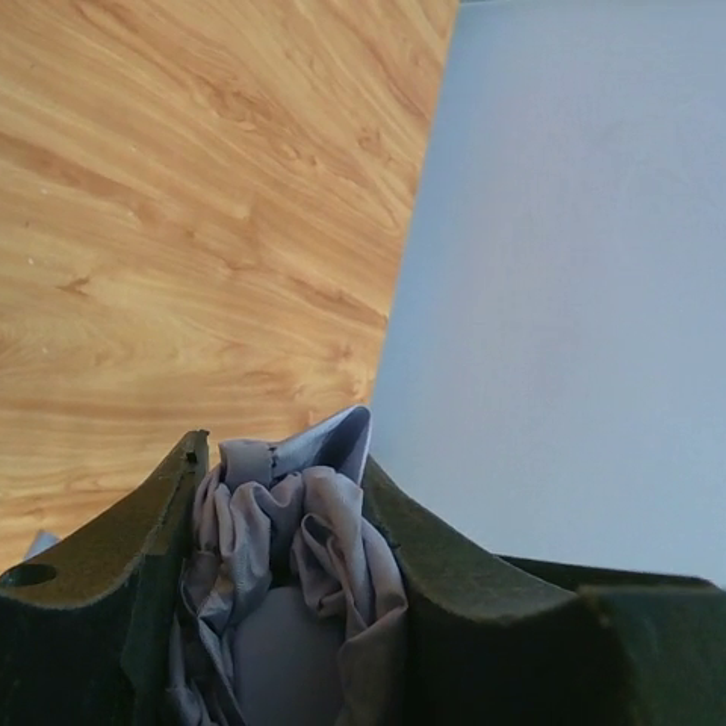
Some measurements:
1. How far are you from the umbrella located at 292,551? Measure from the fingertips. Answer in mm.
About 50 millimeters.
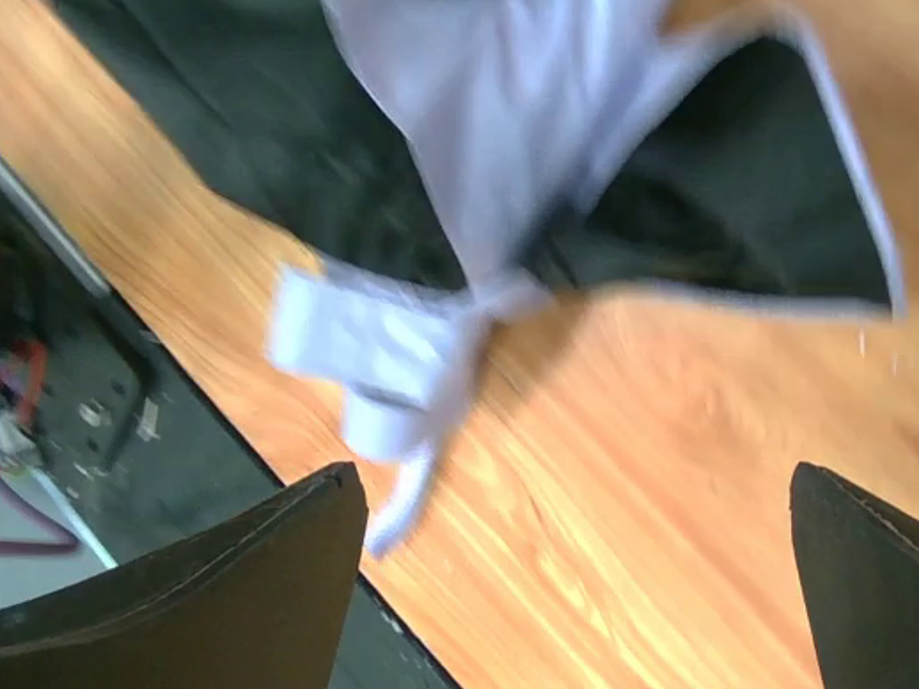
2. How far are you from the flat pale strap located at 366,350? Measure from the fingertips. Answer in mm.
About 132 millimeters.
